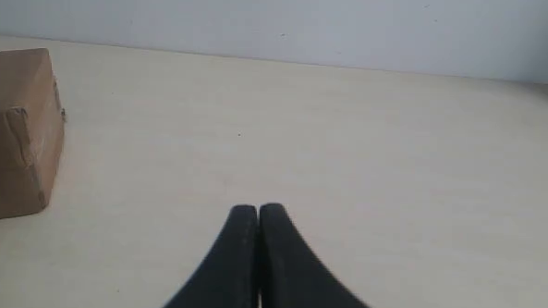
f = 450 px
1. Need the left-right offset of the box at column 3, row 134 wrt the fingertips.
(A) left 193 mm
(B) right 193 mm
A
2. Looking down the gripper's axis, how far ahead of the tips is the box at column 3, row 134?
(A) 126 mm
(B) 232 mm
B
